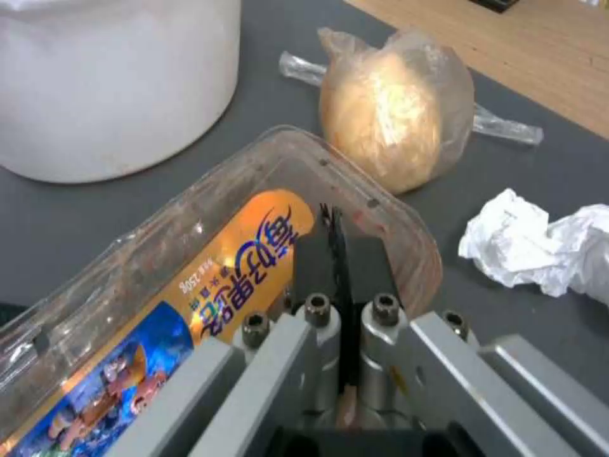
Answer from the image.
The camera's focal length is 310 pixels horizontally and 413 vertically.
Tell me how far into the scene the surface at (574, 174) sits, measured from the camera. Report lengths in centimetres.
About 20.7cm
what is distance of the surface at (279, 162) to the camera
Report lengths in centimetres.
About 19.0cm
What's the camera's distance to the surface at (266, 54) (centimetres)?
About 28.6cm
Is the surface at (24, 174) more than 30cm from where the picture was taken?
No
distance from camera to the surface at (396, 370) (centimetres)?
About 8.5cm
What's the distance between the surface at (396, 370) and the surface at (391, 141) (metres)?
About 0.116m
